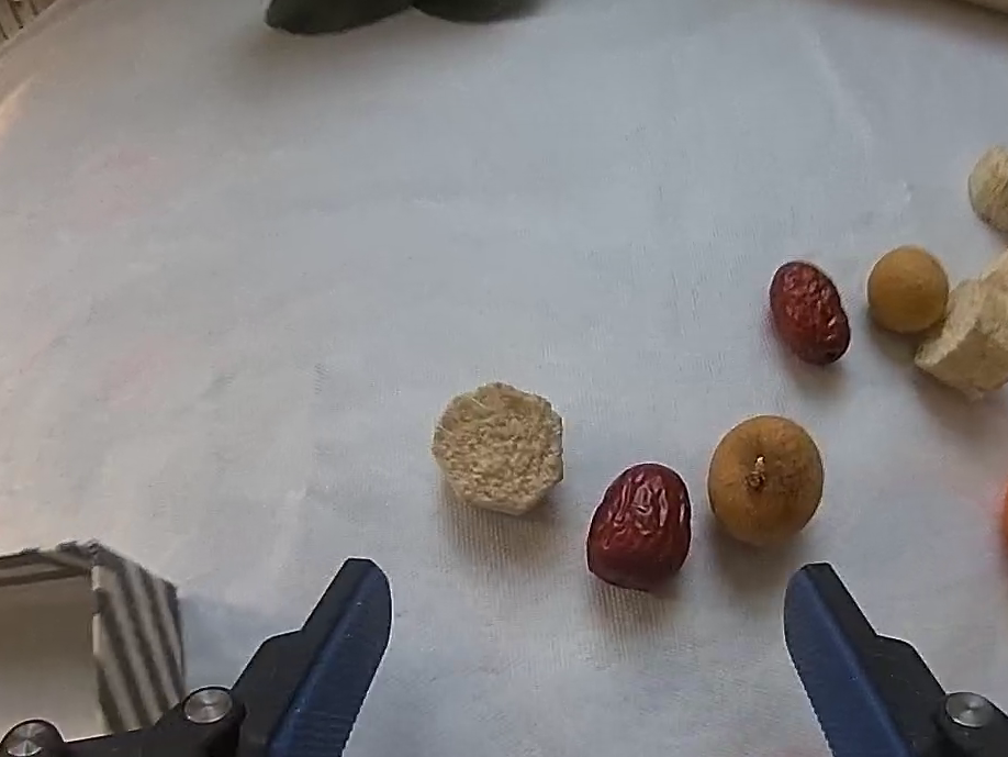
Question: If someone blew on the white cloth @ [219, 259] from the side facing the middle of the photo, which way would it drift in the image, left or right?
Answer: left

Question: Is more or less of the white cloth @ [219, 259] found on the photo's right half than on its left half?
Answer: less

